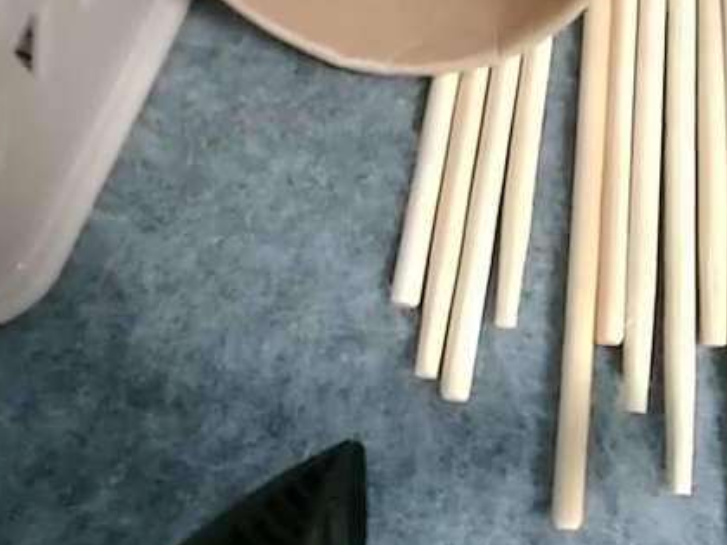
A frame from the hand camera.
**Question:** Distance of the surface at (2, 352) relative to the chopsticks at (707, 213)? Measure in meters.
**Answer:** 0.135 m

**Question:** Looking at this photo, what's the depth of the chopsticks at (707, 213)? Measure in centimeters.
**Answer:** 15.1 cm

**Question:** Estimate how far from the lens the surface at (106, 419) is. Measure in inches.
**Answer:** 5.6 in

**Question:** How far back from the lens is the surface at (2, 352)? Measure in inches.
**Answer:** 5.7 in

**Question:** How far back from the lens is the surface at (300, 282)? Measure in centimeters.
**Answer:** 15.0 cm

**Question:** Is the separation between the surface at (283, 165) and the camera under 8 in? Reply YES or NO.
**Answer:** YES

